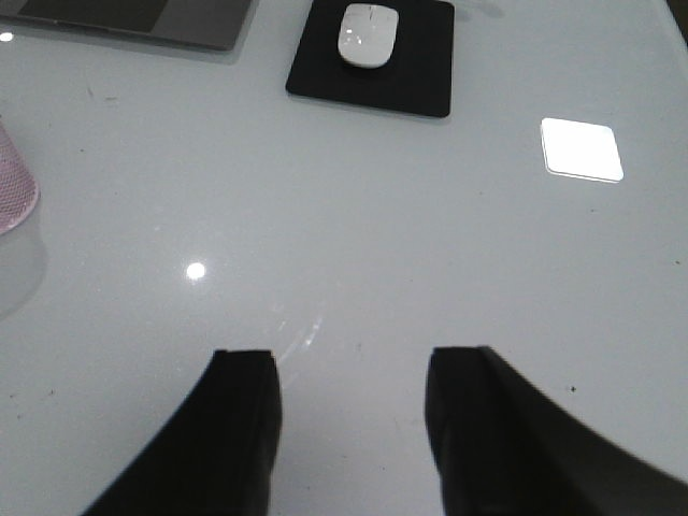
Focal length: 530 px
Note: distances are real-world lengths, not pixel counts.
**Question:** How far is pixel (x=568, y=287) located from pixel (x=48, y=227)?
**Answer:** Approximately 40.4 centimetres.

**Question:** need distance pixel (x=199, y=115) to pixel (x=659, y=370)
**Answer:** Just about 43.0 centimetres.

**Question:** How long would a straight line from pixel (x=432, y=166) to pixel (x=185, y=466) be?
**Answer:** 42.8 centimetres or so.

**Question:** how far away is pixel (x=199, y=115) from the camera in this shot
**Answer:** 49.2 centimetres, roughly.

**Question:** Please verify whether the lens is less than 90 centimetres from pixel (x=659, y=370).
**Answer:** Yes.

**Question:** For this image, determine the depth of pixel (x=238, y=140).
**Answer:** 47.8 centimetres.

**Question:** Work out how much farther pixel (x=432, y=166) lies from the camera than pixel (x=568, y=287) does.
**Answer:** That's about 6.3 centimetres.

